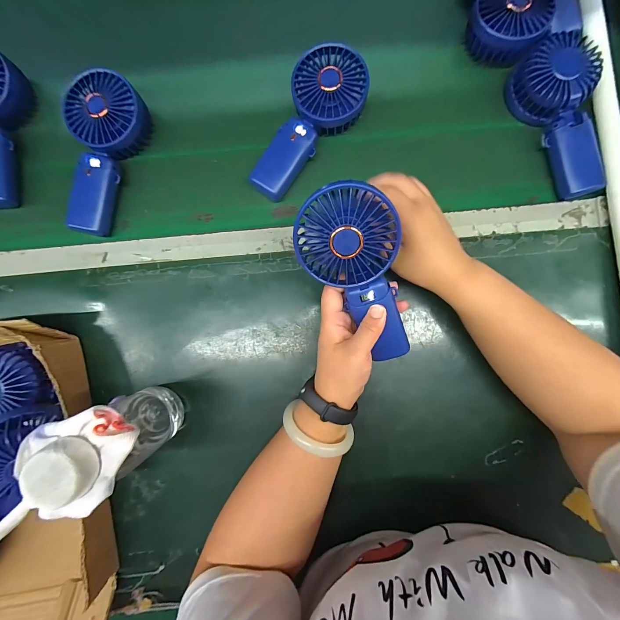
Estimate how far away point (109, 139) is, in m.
0.33
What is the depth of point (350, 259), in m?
0.25
